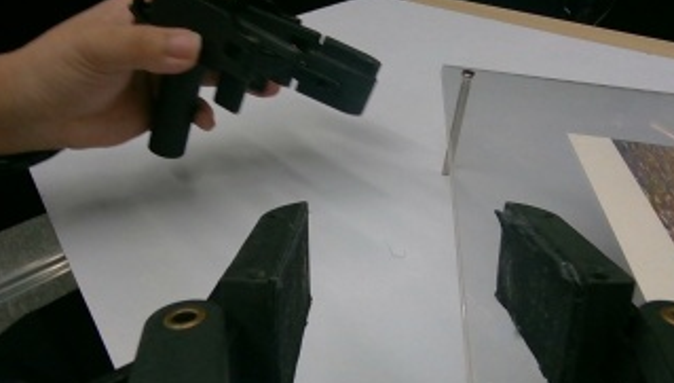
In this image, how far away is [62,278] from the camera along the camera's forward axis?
1.302 metres

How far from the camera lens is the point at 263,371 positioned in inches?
2.87

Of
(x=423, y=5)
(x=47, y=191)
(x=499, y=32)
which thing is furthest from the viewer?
(x=423, y=5)

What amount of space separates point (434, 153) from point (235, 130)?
16.8 centimetres

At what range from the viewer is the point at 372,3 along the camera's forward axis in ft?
2.177

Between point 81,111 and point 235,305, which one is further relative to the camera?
point 81,111

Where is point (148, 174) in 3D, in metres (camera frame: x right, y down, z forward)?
(-0.139, -0.012, 0.352)

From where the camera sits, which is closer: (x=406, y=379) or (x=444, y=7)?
(x=406, y=379)

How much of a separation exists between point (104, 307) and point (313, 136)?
0.191 m

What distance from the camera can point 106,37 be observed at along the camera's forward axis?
0.768 feet

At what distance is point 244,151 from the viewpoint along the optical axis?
363 millimetres

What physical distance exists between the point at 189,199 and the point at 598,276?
0.943ft

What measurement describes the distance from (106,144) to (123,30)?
87 millimetres

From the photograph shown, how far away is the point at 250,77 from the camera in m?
0.239

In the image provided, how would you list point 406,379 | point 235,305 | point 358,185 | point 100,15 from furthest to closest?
1. point 358,185
2. point 100,15
3. point 406,379
4. point 235,305

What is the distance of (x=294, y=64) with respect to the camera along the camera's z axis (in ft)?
0.823

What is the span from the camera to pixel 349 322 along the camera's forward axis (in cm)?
21.8

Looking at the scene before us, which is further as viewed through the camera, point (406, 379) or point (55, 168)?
point (55, 168)

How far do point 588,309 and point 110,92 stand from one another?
0.855 feet

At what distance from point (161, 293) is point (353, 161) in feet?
0.508

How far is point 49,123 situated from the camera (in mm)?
261

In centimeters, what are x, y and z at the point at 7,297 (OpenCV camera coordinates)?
(-87.6, 28.3, 126.5)

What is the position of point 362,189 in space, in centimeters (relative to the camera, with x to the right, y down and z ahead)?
(1.7, -0.1, 30.5)
